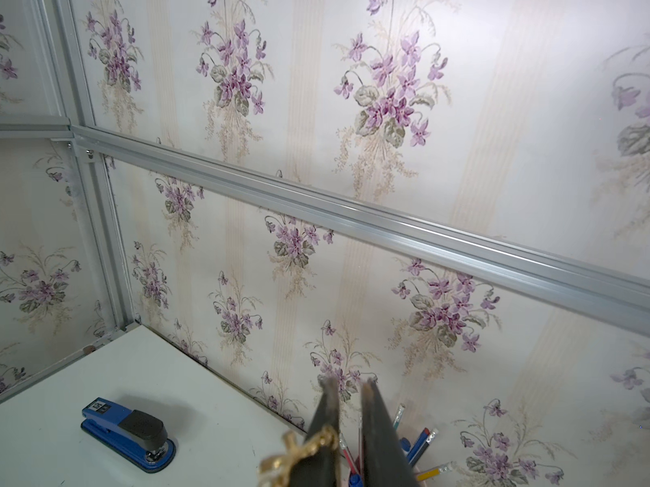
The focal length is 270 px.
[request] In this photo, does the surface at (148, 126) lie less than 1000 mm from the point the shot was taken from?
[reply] Yep.
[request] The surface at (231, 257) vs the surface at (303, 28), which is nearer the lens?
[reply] Looks like the surface at (303, 28).
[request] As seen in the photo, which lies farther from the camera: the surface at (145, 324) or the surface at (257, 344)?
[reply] It's the surface at (145, 324).
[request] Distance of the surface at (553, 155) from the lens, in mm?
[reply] Depth: 228 mm.
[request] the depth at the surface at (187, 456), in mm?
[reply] 429 mm or so.
